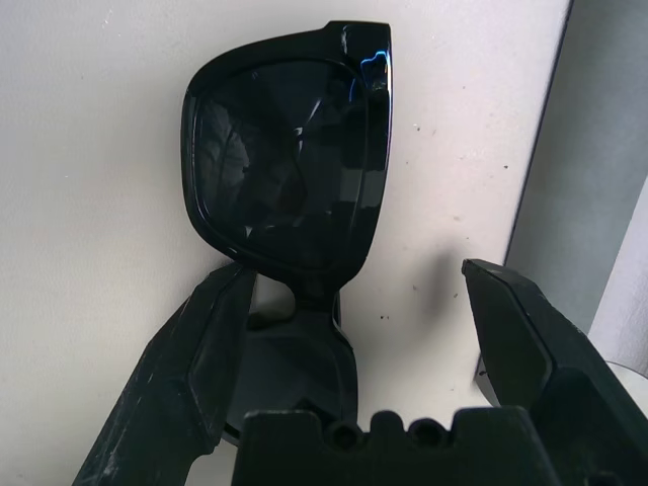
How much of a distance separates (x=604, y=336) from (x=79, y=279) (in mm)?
199

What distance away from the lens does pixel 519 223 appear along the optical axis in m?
0.129

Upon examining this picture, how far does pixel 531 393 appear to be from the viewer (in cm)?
8.1

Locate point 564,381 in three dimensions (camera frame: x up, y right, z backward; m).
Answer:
(-0.026, 0.046, -0.074)

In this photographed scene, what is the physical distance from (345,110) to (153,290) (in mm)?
71

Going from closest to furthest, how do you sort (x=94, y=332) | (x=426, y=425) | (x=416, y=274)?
(x=426, y=425)
(x=94, y=332)
(x=416, y=274)

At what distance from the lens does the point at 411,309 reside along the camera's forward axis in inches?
5.38

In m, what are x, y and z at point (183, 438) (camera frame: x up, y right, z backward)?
(-0.039, -0.026, -0.078)

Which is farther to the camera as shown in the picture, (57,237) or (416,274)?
(416,274)

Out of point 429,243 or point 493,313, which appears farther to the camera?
point 429,243

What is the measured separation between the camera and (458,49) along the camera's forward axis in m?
0.107

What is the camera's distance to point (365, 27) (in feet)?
0.297

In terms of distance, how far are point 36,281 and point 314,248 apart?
7.2cm

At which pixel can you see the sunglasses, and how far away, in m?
[289, 167], 0.100 m

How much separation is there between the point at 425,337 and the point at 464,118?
2.98 inches

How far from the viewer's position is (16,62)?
0.275 feet

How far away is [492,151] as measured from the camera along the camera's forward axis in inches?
4.77

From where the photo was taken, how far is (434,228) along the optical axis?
12.6cm
